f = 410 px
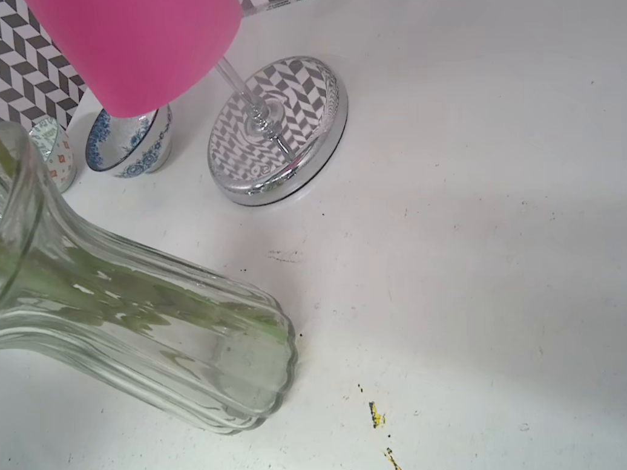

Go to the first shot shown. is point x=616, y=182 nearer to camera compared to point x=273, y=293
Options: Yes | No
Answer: Yes
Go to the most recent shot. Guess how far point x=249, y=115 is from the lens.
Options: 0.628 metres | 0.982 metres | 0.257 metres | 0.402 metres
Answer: 0.402 metres
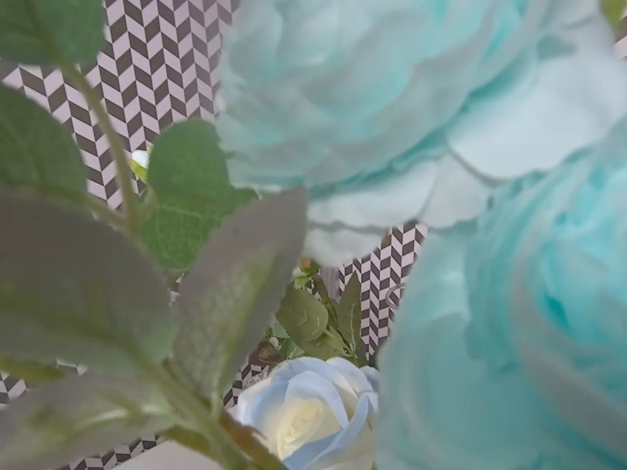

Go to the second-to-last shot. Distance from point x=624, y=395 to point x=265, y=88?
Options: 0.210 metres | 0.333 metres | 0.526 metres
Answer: 0.333 metres
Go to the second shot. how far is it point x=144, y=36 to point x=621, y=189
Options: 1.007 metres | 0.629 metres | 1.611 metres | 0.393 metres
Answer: 0.629 metres
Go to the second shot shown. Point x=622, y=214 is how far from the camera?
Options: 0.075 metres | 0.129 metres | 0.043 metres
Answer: 0.075 metres
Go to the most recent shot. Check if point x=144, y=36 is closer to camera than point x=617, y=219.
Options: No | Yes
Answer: No
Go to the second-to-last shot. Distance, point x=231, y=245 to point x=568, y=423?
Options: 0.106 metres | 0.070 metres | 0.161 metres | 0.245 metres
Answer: 0.245 metres
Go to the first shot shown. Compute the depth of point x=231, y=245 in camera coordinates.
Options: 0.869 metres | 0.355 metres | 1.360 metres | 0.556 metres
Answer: 0.355 metres
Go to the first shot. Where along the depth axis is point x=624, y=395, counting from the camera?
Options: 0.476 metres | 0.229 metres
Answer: 0.229 metres
